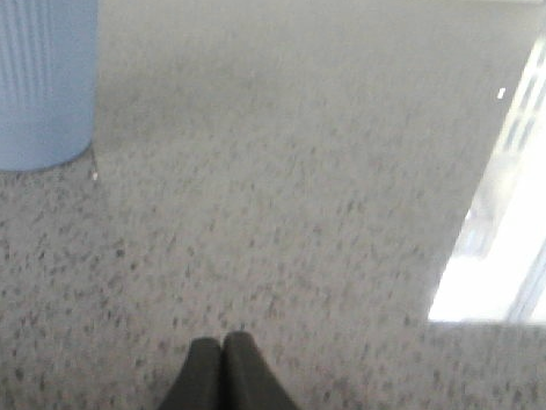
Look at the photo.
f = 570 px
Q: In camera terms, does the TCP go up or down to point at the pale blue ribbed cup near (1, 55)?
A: Looks like up.
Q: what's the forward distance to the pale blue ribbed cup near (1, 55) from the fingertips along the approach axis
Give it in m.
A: Approximately 0.116 m.
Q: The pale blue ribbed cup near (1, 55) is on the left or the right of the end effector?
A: It's left for the pale blue ribbed cup near (1, 55).
